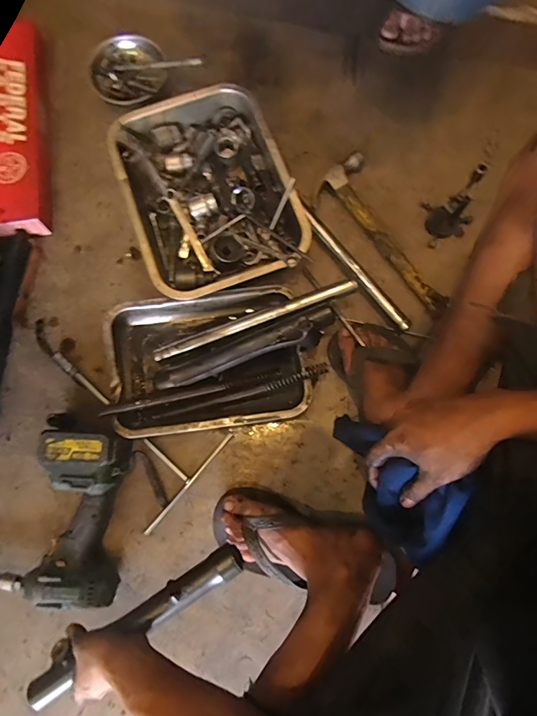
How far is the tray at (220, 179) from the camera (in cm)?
72.7
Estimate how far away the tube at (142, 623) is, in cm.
54.3
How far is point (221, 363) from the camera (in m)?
0.611
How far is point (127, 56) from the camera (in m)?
0.789
